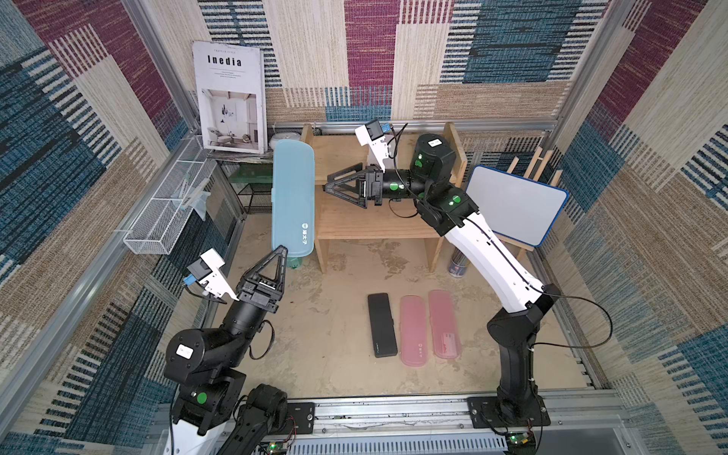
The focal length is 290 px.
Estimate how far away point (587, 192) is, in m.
0.86
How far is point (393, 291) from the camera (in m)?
1.00
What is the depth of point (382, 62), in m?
0.82
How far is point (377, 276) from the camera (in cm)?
102.9
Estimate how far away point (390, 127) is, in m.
0.52
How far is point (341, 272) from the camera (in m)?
1.04
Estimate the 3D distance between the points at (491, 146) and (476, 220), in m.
0.68
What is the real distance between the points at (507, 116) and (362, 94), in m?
0.49
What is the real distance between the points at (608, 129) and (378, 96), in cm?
64.9
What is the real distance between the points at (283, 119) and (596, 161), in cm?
95.9
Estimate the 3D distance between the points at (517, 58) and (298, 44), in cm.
61.5
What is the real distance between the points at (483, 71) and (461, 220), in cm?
59.5
